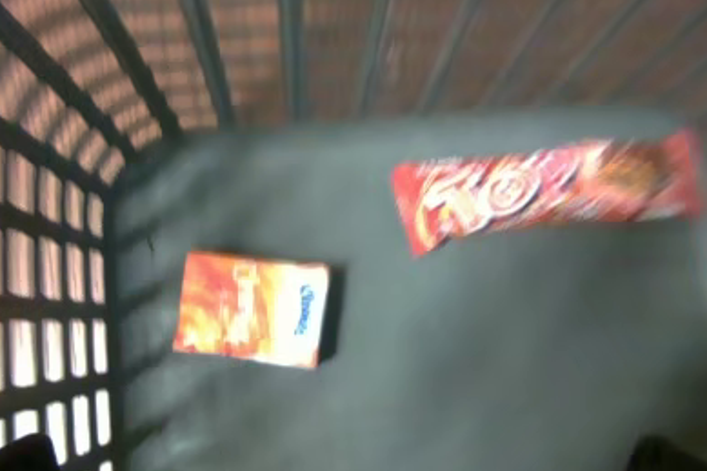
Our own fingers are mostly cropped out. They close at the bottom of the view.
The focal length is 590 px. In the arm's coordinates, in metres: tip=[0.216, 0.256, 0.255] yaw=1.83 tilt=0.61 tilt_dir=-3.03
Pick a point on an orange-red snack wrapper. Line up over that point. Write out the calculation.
Orange-red snack wrapper: pixel (597, 179)
Spot straight below the gripper: (294, 380)
Offset right in the picture ≈ 0.169 m
Offset up in the picture ≈ 0.115 m
Picture right, in the arm's axes = (cos(yaw), sin(yaw)) = (cos(1.83), sin(1.83)) = (-0.256, 0.967)
Picture up, in the arm's axes = (-sin(yaw), cos(yaw)) = (-0.967, -0.256)
Move = offset right * picture right + offset up * picture up = 0.169 * (-0.256, 0.967) + 0.115 * (-0.967, -0.256) = (-0.154, 0.134) m
Goal = tip + move = (0.216, 0.256) + (-0.154, 0.134) = (0.062, 0.390) m
Length of the move = sqrt((-0.154)^2 + 0.134^2) = 0.204 m
Lined up already (within 0.02 m)? 0.204 >= 0.02, so no
